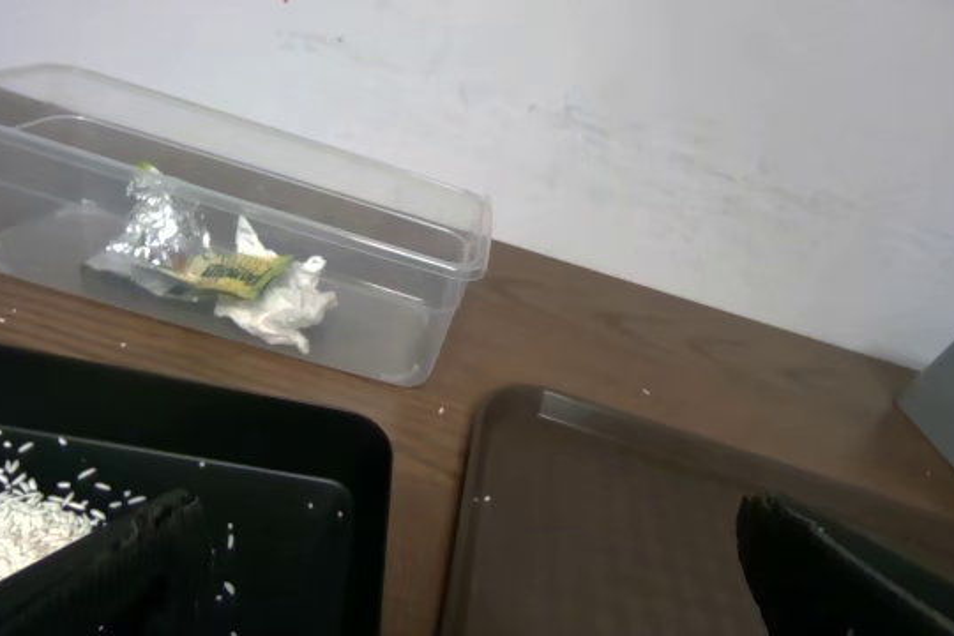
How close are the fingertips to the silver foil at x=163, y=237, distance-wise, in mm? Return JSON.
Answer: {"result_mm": 295}
